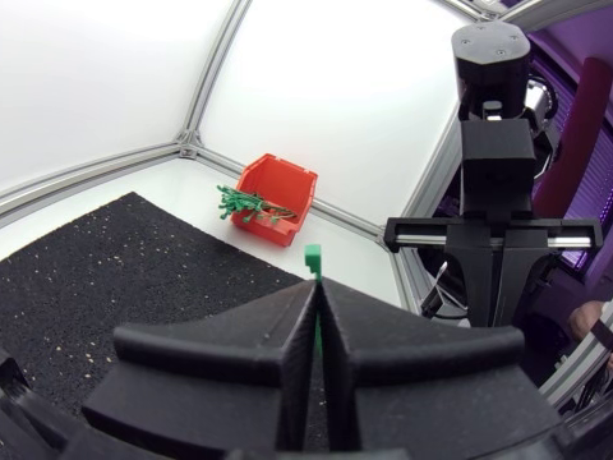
Looking at the point at (411,415) and the point at (148,128), the camera sits closer to the point at (411,415).
The z-distance from the camera to the point at (370,271) is 658 mm.
Between the point at (462,239) and the point at (275,289), the one lying at greater depth is the point at (275,289).
The point at (114,148) and the point at (312,412) differ in depth, and the closer of them is the point at (312,412).
The vector from the point at (114,148) to the point at (370,271) has a length of 662 mm.
The point at (411,415) and the point at (462,239) sit about 157 mm from each other.
